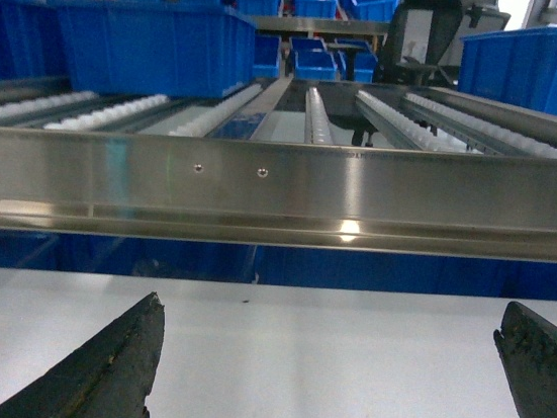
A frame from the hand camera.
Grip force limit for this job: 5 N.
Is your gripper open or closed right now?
My gripper is open, with its two dark fingers spread wide apart.
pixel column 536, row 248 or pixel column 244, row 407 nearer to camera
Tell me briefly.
Pixel column 244, row 407 is nearer.
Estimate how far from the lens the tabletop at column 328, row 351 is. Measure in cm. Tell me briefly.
It's roughly 38.5 cm from the lens.
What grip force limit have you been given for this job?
5 N
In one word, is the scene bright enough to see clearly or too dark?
Bright
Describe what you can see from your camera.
Two dark, ridged gripper fingers reach in from the bottom corners over a plain white surface. Beyond it, a long metal rail runs across the view, with rows of pale rollers behind it. Blue bins and other equipment are visible in the background.
